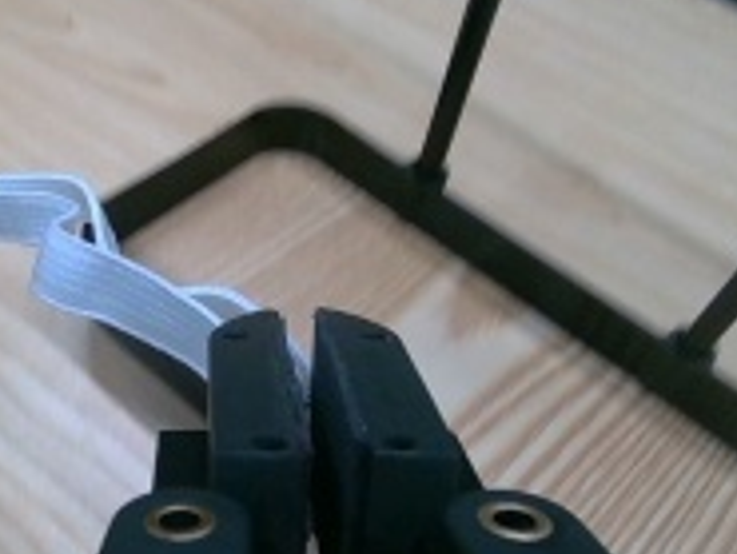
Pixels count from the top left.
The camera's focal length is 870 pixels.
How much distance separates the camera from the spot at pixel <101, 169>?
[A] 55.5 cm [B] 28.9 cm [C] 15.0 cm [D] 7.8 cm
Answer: [B] 28.9 cm
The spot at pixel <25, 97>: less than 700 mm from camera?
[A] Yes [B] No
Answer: [A] Yes
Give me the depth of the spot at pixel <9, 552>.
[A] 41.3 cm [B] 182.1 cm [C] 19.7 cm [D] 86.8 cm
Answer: [C] 19.7 cm
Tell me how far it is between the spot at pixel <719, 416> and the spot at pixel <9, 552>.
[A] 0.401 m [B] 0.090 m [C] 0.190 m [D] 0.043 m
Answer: [C] 0.190 m
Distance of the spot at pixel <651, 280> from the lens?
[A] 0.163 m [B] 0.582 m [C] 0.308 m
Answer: [C] 0.308 m
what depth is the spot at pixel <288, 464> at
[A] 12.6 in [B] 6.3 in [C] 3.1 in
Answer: [C] 3.1 in
